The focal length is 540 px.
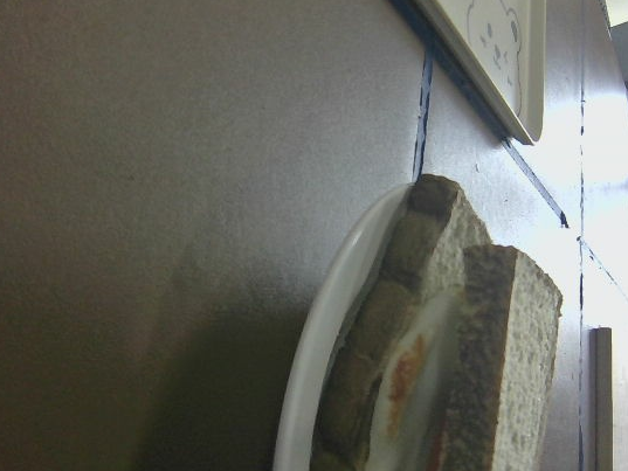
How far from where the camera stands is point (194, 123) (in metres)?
0.16

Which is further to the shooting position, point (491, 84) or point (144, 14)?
point (491, 84)

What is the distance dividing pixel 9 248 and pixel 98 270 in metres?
0.02

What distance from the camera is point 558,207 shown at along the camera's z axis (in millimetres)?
509

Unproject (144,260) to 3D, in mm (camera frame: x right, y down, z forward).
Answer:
(-44, 6, 141)

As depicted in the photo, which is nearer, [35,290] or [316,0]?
[35,290]

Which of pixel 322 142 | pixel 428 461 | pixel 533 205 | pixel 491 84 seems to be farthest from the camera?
pixel 533 205

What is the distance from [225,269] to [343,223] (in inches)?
2.60

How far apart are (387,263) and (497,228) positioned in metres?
0.21

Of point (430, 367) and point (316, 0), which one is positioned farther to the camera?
point (316, 0)

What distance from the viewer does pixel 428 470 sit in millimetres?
160

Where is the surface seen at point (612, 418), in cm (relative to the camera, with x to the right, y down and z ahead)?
(33.4, 20.6, 60.3)

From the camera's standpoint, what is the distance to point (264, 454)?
0.569 ft

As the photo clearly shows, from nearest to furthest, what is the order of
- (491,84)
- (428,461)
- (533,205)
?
(428,461) → (491,84) → (533,205)

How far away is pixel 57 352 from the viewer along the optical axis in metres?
0.12

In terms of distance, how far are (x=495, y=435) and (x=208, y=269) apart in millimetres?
95

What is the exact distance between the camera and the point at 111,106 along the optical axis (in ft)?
0.44

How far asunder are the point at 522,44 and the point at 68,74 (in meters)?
0.40

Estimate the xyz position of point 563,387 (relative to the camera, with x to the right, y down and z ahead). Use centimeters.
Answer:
(22.6, 13.8, 48.9)

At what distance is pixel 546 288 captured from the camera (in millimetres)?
207

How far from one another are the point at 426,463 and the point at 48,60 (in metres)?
0.15

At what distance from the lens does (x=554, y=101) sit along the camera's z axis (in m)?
0.52

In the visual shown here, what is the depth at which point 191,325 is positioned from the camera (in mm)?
152
